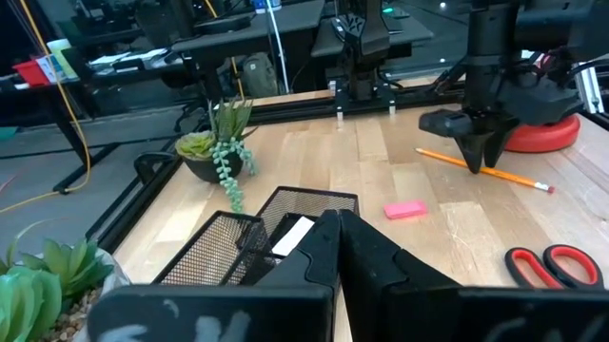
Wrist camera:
Depth of the spot at pixel x=497, y=44 from the viewer? Answer: 0.338m
Need depth of the spot at pixel x=314, y=237 from the camera. Answer: 0.083m
Find the depth of the spot at pixel x=417, y=52. Answer: 0.886m
Now find how far the spot at pixel x=427, y=224 is from the spot at pixel x=497, y=44. Answer: 0.216m
Next: depth of the spot at pixel x=120, y=74 minus depth of the spot at pixel x=301, y=211. Answer: 1.414m
By what amount is the spot at pixel x=59, y=189 deeper than the spot at pixel x=427, y=224? Answer: 1.847m
